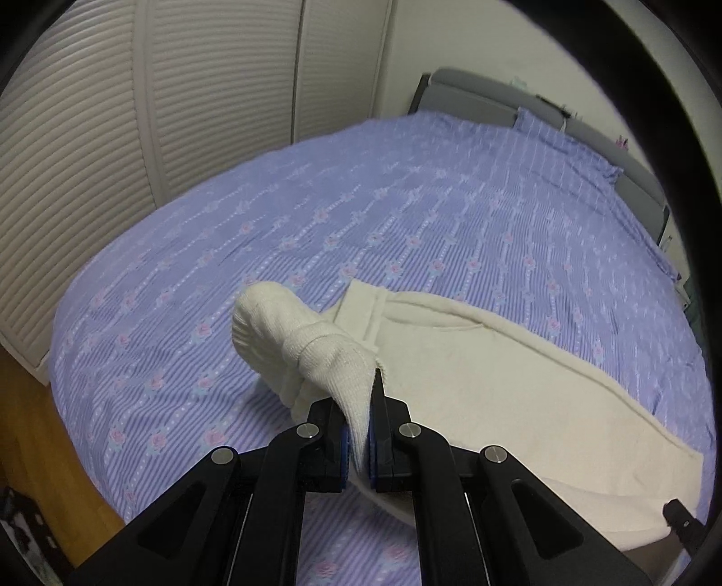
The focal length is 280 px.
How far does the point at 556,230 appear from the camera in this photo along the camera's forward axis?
0.515 meters

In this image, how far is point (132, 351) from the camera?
242 millimetres

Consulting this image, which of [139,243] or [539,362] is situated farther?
[139,243]

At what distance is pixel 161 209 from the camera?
42.5cm

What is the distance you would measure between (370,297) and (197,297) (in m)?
0.210

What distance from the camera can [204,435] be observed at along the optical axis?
0.204 m

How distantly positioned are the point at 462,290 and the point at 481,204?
29.4cm

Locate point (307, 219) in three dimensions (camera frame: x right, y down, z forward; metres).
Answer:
(-0.076, -0.135, 0.413)

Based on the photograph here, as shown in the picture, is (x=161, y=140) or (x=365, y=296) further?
(x=161, y=140)

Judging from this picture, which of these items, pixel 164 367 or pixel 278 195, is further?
pixel 278 195

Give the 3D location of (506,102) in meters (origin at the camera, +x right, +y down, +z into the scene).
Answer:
(0.846, -1.153, 1.074)

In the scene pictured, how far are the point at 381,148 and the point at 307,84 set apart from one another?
92.4 centimetres

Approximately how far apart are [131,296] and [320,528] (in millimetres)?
360

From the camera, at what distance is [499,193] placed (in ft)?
1.930

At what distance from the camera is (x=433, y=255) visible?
38.4 centimetres

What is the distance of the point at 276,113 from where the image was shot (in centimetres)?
111.1

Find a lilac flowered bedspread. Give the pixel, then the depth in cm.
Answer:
(361, 217), 42.9 cm

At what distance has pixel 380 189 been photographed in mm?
499
